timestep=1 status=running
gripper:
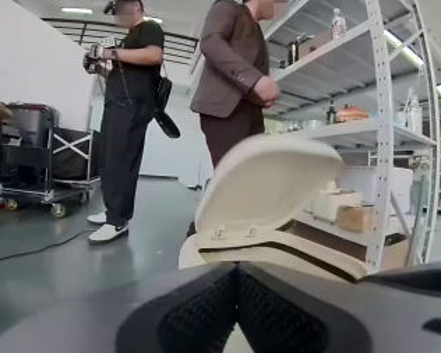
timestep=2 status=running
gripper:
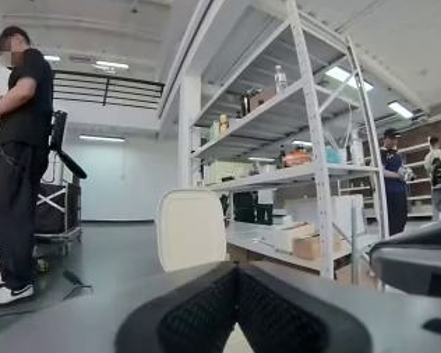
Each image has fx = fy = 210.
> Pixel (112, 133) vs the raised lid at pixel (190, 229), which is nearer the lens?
The raised lid at pixel (190, 229).
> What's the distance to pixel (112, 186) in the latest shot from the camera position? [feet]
Roughly 13.6 ft.
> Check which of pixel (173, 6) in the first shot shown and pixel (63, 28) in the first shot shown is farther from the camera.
Pixel (173, 6) in the first shot shown.
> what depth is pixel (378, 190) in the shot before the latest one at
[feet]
Roughly 2.0 ft.
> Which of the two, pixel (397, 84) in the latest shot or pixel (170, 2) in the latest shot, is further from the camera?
Pixel (170, 2) in the latest shot.
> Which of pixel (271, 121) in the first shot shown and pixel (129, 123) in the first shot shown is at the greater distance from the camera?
Pixel (271, 121) in the first shot shown.
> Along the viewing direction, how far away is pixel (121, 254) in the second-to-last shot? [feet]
Roughly 3.6 ft.
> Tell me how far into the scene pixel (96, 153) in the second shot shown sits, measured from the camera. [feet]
Roughly 13.5 ft.
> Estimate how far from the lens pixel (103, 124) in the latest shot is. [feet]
Roughly 12.8 ft.
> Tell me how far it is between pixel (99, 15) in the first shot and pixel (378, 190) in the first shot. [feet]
Roughly 24.5 ft.
